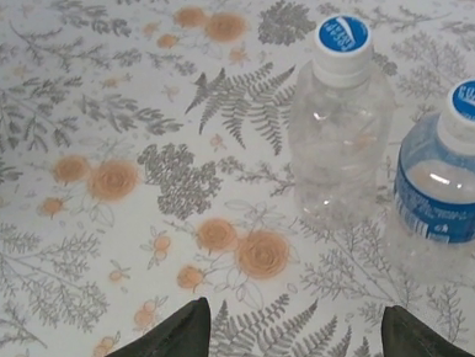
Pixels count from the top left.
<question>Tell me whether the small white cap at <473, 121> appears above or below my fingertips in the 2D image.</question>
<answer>Above</answer>
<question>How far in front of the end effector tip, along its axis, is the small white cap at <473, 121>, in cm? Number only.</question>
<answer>10.3</answer>
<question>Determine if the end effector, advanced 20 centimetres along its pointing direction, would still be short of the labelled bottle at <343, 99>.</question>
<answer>No</answer>
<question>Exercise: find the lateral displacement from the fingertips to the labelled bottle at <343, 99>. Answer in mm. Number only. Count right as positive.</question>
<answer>24</answer>
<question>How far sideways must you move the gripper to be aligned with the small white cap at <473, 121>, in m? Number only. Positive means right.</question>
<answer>0.078</answer>
